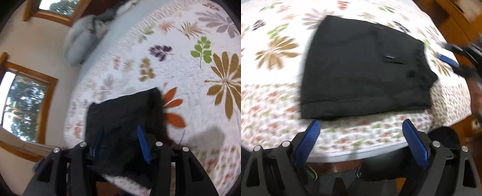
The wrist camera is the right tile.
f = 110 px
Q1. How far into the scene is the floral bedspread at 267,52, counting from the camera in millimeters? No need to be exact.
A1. Around 206 mm.

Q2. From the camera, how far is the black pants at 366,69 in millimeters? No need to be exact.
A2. Around 191 mm.

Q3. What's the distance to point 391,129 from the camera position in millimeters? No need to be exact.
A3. Around 247 mm.

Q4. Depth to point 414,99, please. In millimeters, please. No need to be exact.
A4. Around 230 mm.

